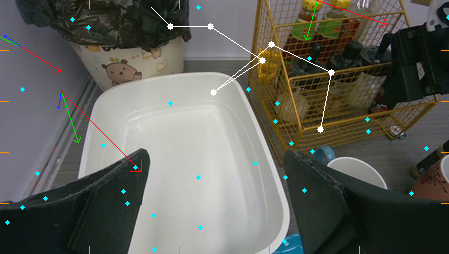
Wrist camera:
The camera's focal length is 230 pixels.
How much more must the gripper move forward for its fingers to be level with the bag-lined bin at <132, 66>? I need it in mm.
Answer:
To be level with the bag-lined bin at <132, 66>, the gripper must still advance 282 mm.
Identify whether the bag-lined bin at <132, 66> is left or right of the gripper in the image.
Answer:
To grasp the bag-lined bin at <132, 66>, the jaws have to slide left.
